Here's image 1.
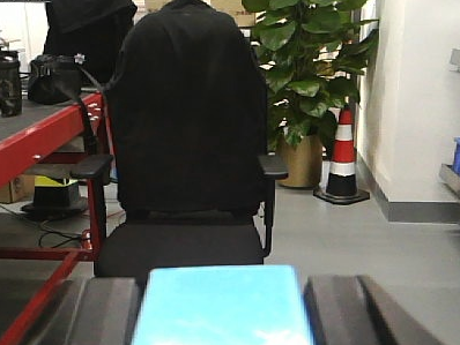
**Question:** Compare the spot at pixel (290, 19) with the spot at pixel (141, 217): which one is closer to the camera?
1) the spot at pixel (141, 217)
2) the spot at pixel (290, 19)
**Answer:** 1

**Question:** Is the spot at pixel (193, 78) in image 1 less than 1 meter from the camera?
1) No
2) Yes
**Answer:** 1

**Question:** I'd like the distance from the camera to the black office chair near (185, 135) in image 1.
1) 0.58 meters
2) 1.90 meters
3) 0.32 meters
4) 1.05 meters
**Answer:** 2

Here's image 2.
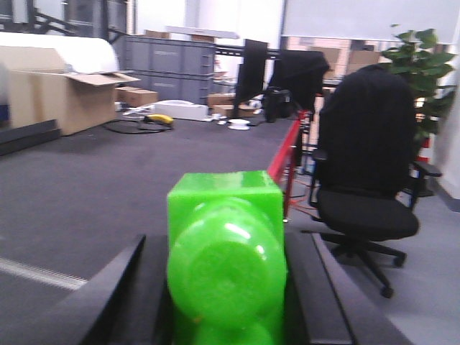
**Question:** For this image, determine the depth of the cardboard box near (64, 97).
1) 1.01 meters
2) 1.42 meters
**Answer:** 2

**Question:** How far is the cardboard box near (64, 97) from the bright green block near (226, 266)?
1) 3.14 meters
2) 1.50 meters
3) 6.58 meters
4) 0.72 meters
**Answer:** 2

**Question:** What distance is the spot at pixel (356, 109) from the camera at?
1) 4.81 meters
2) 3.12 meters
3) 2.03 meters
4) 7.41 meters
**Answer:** 3

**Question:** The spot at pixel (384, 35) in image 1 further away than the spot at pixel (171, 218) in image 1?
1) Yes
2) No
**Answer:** 1

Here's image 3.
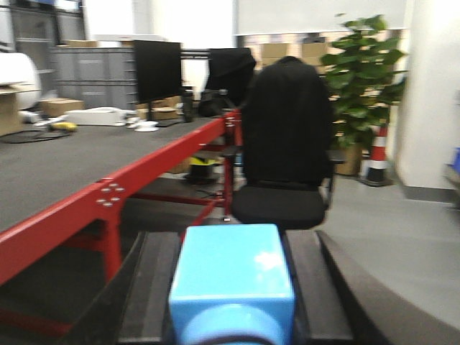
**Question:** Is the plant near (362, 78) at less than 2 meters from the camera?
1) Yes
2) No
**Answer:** 2

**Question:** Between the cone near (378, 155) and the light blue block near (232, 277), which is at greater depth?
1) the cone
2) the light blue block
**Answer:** 1

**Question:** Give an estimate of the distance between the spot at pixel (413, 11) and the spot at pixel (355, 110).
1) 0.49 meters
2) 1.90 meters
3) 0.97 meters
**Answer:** 3

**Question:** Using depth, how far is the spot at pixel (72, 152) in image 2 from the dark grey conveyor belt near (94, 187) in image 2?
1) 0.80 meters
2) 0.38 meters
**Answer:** 2

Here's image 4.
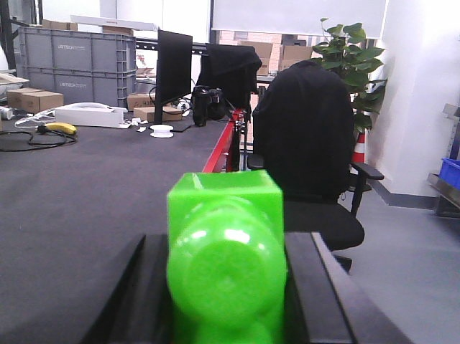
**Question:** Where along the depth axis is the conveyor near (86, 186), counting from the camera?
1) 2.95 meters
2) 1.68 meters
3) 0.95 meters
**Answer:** 3

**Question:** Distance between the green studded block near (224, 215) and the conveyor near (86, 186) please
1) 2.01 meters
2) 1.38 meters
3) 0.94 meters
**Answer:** 3

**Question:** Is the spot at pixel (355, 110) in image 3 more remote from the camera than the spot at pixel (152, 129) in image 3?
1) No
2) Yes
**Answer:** 2

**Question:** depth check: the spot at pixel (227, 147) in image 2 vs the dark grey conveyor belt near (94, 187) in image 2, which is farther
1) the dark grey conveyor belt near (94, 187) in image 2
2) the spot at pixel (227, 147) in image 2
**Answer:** 2

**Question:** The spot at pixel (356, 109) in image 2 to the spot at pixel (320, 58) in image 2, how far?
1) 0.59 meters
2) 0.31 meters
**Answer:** 1

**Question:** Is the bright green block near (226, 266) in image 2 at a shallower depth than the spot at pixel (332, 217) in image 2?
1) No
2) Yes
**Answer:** 2

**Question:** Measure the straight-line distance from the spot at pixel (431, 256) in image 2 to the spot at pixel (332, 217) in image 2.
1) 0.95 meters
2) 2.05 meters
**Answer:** 1

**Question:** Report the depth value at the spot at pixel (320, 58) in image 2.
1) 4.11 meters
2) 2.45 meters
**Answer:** 2

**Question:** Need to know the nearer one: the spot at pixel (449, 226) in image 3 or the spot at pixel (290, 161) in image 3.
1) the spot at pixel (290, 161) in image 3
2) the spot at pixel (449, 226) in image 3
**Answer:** 1

